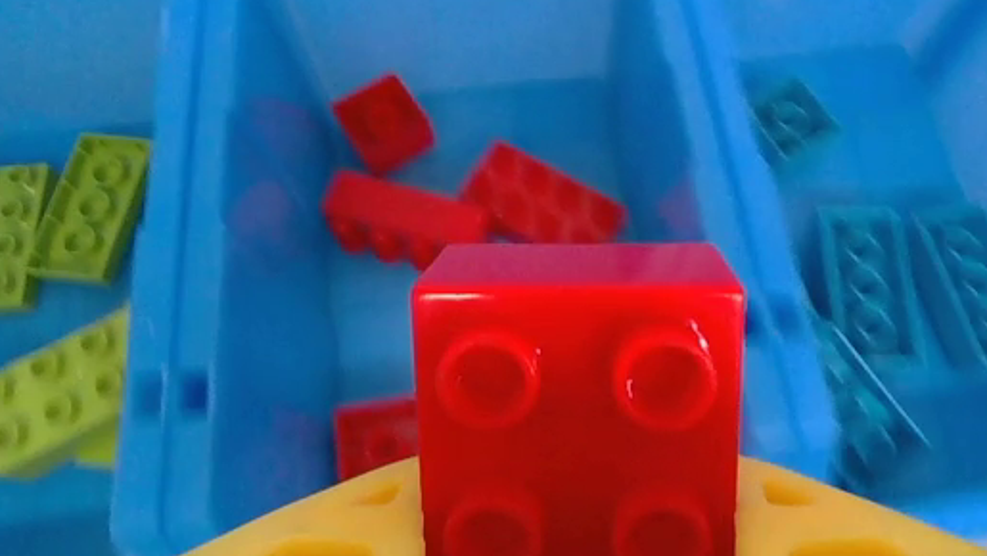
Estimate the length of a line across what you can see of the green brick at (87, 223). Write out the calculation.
Physical size ≈ 6.3 cm
Edges: (74, 278), (110, 137)
Size in the image = √((110 − 74)² + (278 − 137)²) = 146 px
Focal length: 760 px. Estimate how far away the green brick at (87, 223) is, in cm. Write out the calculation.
Depth = focal length × physical size ÷ size in the image = 760 × 6.3 ÷ 146 = 32.8 cm
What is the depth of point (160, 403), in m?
0.183
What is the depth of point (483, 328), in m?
0.065
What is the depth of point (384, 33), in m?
0.310
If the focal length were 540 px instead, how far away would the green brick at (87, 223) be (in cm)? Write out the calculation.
Depth = focal length × physical size ÷ size in the image = 540 × 6.3 ÷ 146 = 23.3 cm
